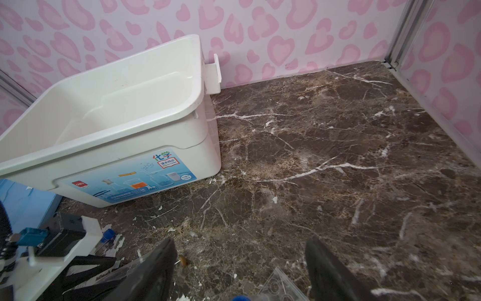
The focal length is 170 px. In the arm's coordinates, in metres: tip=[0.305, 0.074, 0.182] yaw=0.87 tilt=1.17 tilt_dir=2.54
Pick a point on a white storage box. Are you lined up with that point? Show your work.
White storage box: pixel (116, 137)
Going straight down, the gripper lands at: (268, 277)
Offset right in the picture ≈ -0.144 m
Offset up in the picture ≈ 0.115 m
Picture right, in the arm's axes = (cos(yaw), sin(yaw)) = (cos(0.87), sin(0.87)) = (0.645, 0.764)
Picture up, in the arm's axes = (-sin(yaw), cos(yaw)) = (-0.764, 0.645)
Move = offset right * picture right + offset up * picture up = -0.144 * (0.645, 0.764) + 0.115 * (-0.764, 0.645) = (-0.181, -0.036) m
Goal = tip + move = (0.305, 0.074) + (-0.181, -0.036) = (0.124, 0.038) m
Length of the move = sqrt((-0.181)^2 + (-0.036)^2) = 0.185 m
Lined up (within 0.02 m)? 0.185 >= 0.02, so no
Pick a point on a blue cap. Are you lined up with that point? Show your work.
Blue cap: pixel (109, 233)
Going straight down, the gripper lands at: (268, 277)
Offset right in the picture ≈ -0.277 m
Offset up in the picture ≈ 0.067 m
Picture right, in the arm's axes = (cos(yaw), sin(yaw)) = (cos(0.87), sin(0.87)) = (0.645, 0.764)
Picture up, in the arm's axes = (-sin(yaw), cos(yaw)) = (-0.764, 0.645)
Move = offset right * picture right + offset up * picture up = -0.277 * (0.645, 0.764) + 0.067 * (-0.764, 0.645) = (-0.230, -0.168) m
Goal = tip + move = (0.305, 0.074) + (-0.230, -0.168) = (0.075, -0.094) m
Length of the move = sqrt((-0.230)^2 + (-0.168)^2) = 0.285 m
Lined up (within 0.02 m)? 0.285 >= 0.02, so no
